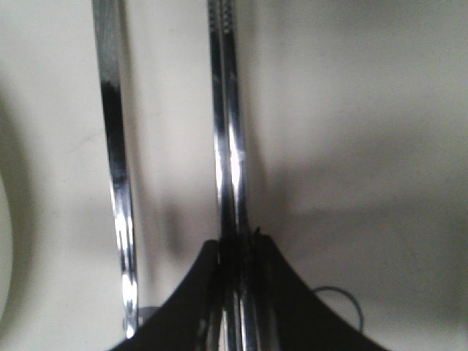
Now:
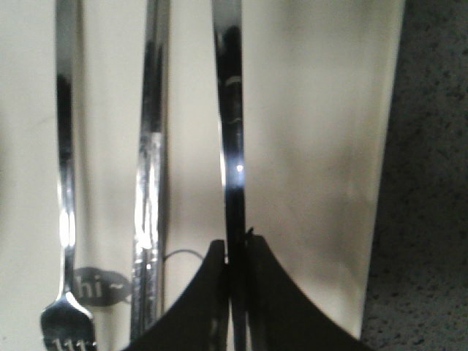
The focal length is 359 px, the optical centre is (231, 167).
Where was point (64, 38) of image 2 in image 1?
[108, 40]
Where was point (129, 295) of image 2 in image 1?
hidden
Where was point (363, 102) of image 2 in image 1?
out of view
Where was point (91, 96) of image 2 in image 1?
[143, 106]
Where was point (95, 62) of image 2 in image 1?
[146, 66]
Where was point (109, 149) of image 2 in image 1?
[169, 167]
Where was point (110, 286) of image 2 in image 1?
hidden
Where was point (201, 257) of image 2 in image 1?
hidden
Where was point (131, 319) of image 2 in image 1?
out of view
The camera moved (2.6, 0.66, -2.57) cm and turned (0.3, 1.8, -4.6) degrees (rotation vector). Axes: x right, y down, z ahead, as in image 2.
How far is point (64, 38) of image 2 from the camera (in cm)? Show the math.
Match in image 1: (108, 40)
Lens distortion: small
With the camera's turn undone = (108, 40) rotated by (-0.3, -1.8, 4.6) degrees = (106, 31)
Disparity in x = 106 - 64 = 42 px
Pixels from centre = 106 - 231 = -125 px
Depth = (focal length * move right - pixels from centre * move ahead) / disparity = (359 * 2.6 - (-125) * (-2.57)) / 42 = (933.4 - 321.25) / 42 = 612.15 / 42 = 14.6 cm
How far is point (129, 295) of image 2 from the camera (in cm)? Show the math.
Match in image 1: hidden, so can't triangulate
Estimated depth: about 16.4 cm
